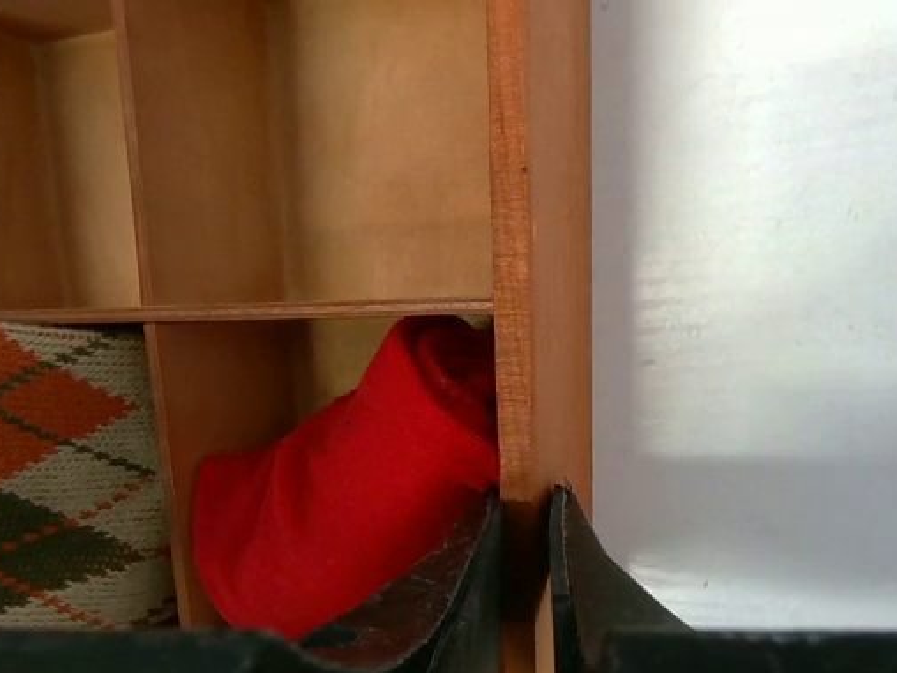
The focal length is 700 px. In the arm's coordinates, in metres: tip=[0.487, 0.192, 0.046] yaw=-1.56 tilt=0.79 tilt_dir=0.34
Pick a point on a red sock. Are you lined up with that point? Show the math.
Red sock: pixel (316, 520)
Going straight down, the gripper lands at: (570, 477)
Gap right in the picture ≈ -0.041 m
Gap up in the picture ≈ -0.003 m
Picture right, in the arm's axes = (cos(yaw), sin(yaw)) = (cos(-1.56), sin(-1.56)) = (0.011, -1.000)
Picture up, in the arm's axes = (-sin(yaw), cos(yaw)) = (1.000, 0.011)
Move = gap right * picture right + gap up * picture up = -0.041 * (0.011, -1.000) + (-0.003) * (1.000, 0.011) = (-0.003, 0.041) m
Goal = tip + move = (0.487, 0.192) + (-0.003, 0.041) = (0.484, 0.233) m
Length of the move = sqrt((-0.003)^2 + 0.041^2) = 0.041 m
Lined up (within 0.02 m)? 0.041 >= 0.02, so no
